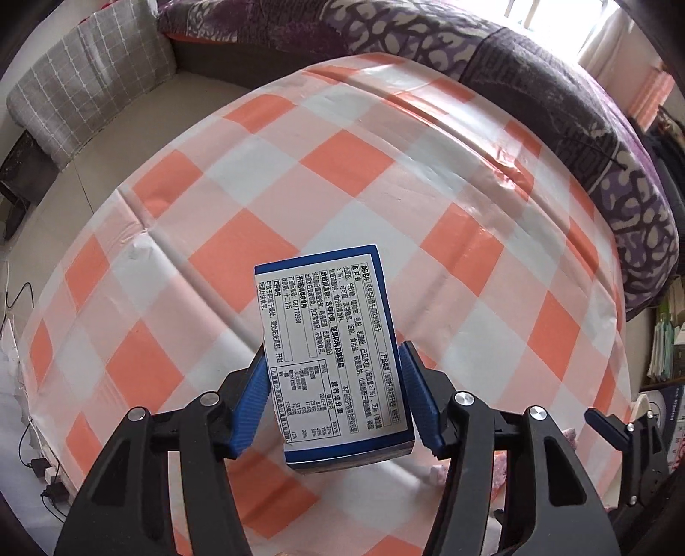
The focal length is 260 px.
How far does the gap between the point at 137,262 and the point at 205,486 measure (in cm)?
18.0

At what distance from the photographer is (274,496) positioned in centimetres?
11.8

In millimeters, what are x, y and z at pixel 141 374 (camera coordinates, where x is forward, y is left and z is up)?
(135, 133, -62)

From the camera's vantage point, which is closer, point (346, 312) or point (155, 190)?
point (346, 312)

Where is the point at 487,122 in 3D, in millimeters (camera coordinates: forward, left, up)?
(231, -177, 190)

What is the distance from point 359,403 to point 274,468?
83 millimetres

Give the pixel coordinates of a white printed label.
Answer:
(332, 342)

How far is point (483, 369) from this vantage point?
0.151m

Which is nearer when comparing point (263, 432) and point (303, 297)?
point (303, 297)

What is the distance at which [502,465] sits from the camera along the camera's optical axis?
11.9 cm

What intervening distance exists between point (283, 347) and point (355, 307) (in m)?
0.033

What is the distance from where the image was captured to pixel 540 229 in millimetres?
183

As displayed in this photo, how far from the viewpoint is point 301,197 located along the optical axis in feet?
0.595

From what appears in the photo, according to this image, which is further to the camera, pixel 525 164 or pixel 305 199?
pixel 525 164

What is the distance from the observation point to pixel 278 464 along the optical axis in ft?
0.414

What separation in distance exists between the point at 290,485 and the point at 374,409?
0.290 feet

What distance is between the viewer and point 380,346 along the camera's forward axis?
0.338ft

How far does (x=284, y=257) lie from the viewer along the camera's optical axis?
0.545 ft
